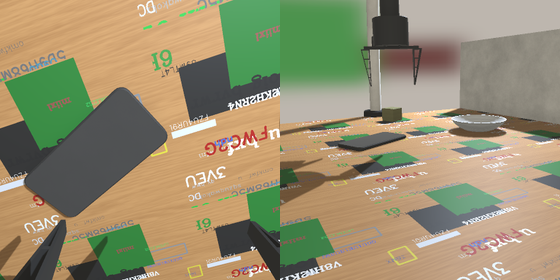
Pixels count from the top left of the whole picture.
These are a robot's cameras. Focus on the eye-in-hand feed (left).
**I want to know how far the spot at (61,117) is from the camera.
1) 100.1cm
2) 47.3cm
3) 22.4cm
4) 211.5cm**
3)

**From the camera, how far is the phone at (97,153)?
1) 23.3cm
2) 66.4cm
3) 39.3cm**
1)

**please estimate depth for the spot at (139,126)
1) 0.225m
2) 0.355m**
1)

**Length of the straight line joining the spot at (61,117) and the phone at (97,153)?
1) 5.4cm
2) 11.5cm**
1)

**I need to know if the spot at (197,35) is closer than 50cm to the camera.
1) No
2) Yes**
2)

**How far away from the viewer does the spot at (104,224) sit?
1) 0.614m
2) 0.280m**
2)

